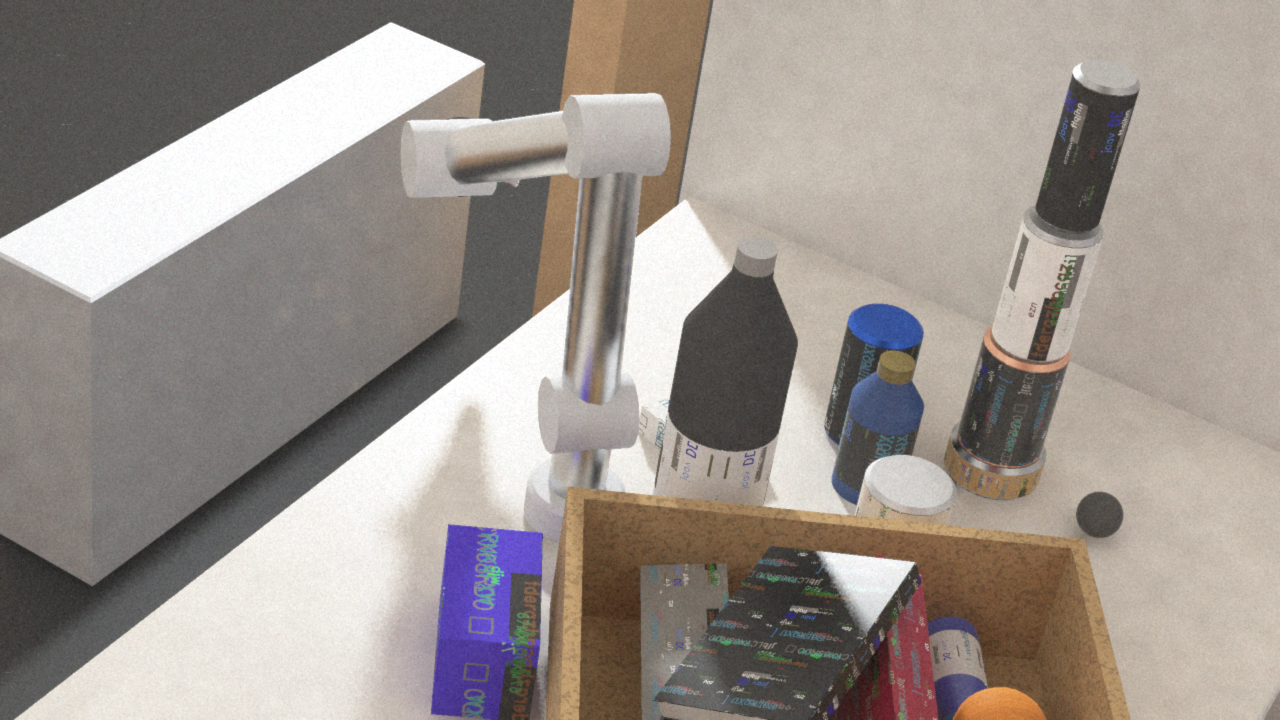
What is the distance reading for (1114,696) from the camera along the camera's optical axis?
1596mm

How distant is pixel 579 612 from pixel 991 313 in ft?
2.400

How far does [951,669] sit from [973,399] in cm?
30.4

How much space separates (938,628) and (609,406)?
0.308 meters

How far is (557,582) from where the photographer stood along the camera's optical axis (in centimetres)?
170.3

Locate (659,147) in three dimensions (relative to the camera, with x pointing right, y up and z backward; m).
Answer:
(0.014, 0.157, -1.671)

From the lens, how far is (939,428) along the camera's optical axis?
203.5 cm

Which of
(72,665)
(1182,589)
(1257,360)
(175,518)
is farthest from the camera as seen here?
(175,518)

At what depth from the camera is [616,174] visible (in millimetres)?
1680

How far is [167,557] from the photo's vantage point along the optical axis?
281.7 cm

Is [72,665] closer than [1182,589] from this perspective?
No

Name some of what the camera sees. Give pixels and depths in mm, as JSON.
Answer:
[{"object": "can", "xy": [1009, 406], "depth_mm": 1899}, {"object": "box", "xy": [488, 623], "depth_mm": 1632}]

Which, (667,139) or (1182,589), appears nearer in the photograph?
(667,139)

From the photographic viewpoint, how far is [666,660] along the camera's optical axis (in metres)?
1.629

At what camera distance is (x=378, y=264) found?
3.048 meters

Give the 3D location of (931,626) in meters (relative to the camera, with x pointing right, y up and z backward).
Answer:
(0.225, -0.206, -1.747)

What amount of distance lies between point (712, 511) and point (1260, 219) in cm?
61.2

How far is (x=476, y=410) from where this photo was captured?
6.440ft
